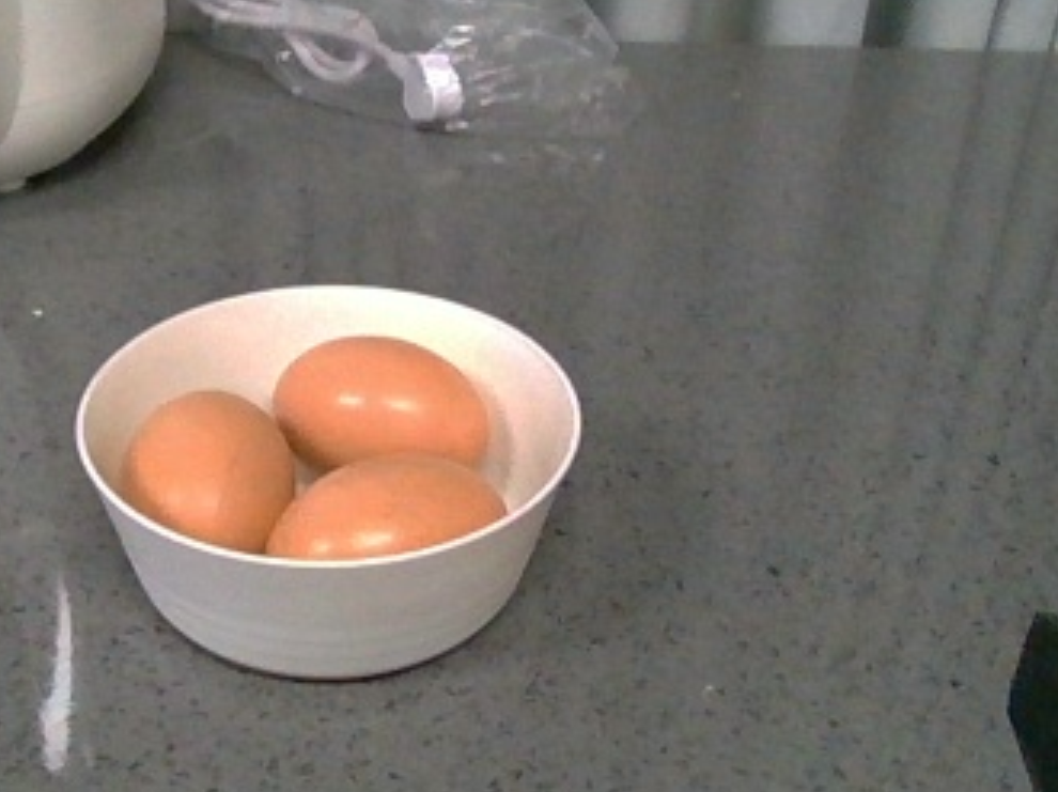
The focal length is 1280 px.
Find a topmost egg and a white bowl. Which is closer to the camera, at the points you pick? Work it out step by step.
Topmost egg: at (370, 396), depth ≈ 32.5 cm
White bowl: at (270, 614), depth ≈ 27.1 cm
Depths: 27.1 < 32.5
Closer to the camera: white bowl
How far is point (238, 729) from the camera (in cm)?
28.0
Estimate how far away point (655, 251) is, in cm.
48.5
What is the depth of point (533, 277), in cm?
46.6
